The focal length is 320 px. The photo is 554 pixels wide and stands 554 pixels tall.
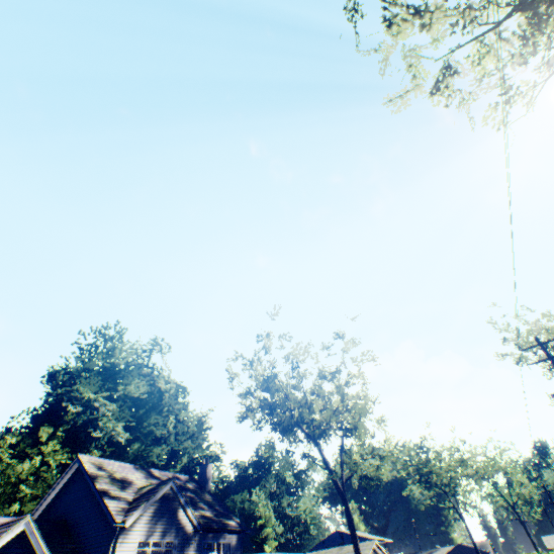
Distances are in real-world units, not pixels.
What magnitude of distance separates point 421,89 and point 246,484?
8316cm

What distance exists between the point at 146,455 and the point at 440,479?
171 ft

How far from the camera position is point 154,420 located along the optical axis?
51822mm

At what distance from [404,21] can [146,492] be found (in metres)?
26.2

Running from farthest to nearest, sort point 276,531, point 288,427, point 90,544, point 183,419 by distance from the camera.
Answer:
point 276,531
point 183,419
point 288,427
point 90,544

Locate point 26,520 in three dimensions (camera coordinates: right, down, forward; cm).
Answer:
(-1036, 1015, 1412)

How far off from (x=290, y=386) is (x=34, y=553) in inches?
844

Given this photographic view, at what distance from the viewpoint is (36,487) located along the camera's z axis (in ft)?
113

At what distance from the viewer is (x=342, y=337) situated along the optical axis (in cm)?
2796

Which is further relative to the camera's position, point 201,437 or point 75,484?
point 201,437

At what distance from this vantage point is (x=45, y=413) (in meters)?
41.4

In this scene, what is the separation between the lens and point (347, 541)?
57.6m

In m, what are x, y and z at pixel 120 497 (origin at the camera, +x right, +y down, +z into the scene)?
(-9.00, 12.88, 19.45)

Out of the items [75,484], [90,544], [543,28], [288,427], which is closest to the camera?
[543,28]

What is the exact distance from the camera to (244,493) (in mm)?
67909

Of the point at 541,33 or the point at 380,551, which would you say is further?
the point at 380,551

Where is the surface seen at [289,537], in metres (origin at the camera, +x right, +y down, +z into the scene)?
(3.17, 58.81, 73.61)

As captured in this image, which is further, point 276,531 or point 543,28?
point 276,531

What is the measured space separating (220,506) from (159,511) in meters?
7.87

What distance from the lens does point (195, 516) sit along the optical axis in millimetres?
20606

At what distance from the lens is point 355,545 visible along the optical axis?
25129mm

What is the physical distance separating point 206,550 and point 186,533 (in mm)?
6113

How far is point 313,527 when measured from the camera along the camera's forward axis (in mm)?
67799
